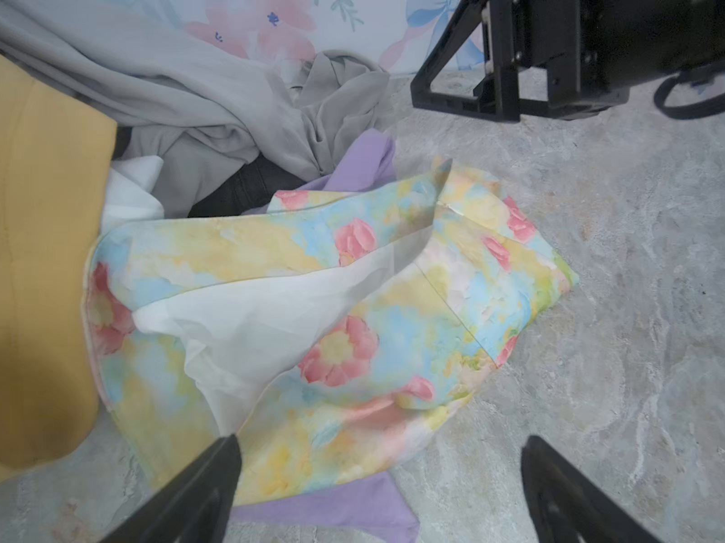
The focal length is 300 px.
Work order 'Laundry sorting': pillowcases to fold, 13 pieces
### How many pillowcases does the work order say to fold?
The work order says to fold 13 pillowcases.

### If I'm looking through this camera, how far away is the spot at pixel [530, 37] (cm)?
The camera is 14.2 cm from the spot at pixel [530, 37].

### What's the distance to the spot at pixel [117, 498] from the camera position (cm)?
Estimated at 22.6 cm.

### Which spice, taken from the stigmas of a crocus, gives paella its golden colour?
Saffron

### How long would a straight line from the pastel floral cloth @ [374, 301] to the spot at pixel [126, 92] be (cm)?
approx 21.2 cm

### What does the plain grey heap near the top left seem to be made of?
It seems to be made of soft fabric.

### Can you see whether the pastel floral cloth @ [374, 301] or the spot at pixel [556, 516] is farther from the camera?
The farther one is the pastel floral cloth @ [374, 301].

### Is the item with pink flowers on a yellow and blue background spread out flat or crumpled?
Crumpled and partly folded

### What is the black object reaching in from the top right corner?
It looks like part of a robot arm or gripper.

